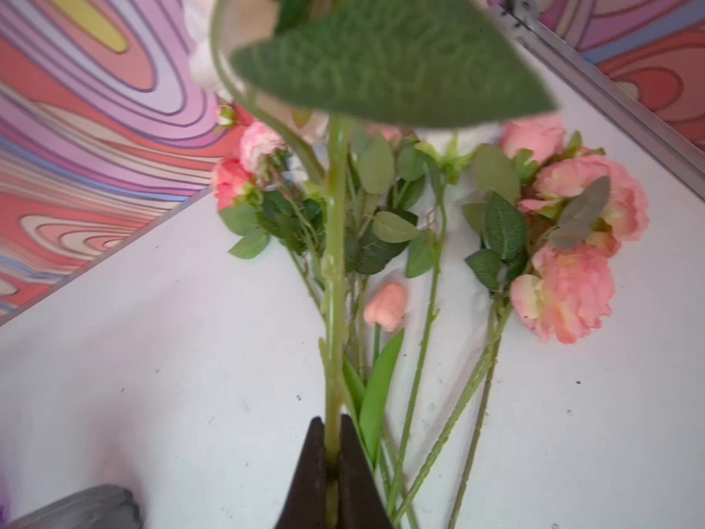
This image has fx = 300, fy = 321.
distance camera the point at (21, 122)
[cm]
32.0 cm
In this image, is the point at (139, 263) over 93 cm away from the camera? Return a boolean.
false
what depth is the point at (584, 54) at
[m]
0.374 m
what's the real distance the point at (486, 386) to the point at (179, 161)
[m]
0.476 m
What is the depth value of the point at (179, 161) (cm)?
42.8 cm
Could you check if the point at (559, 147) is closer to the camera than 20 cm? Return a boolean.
false
